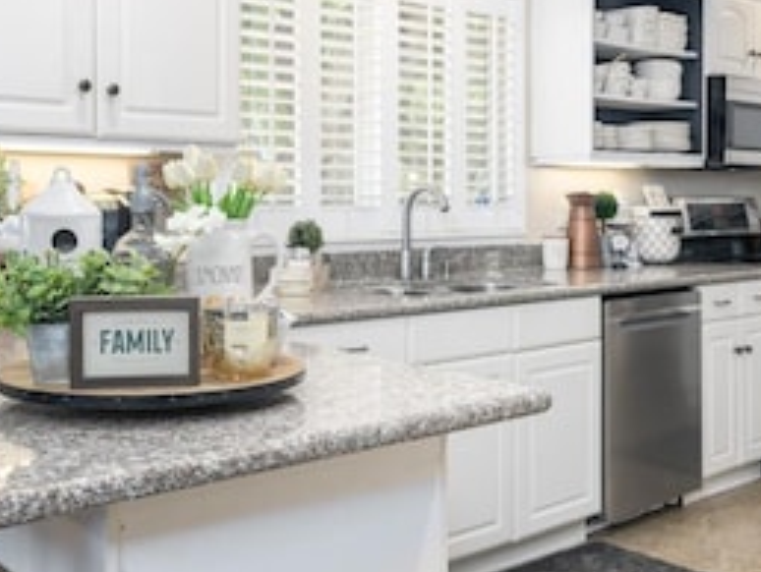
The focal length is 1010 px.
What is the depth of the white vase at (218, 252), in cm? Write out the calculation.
Endpoints: (218, 215), (218, 300)
True size ≈ 13.4 cm
Size in pixels = 300 - 215 = 85 px
Depth = focal length · true size / size in pixels = 1010 · 13.4 / 85 = 159.2 cm
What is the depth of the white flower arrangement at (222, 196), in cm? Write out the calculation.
Endpoints: (162, 184), (285, 184)
True size ≈ 19.9 cm
Size in pixels = 285 - 162 = 123 px
Depth = focal length · true size / size in pixels = 1010 · 19.9 / 123 = 163.4 cm
